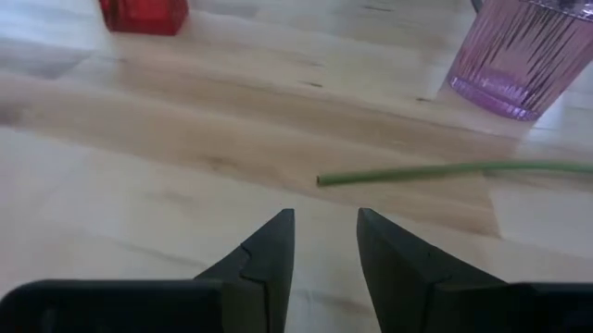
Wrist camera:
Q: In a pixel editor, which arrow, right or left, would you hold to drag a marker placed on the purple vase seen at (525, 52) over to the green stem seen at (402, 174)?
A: left
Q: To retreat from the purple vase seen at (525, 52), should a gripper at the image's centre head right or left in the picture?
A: left
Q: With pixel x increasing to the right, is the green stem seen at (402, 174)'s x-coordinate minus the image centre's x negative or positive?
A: positive
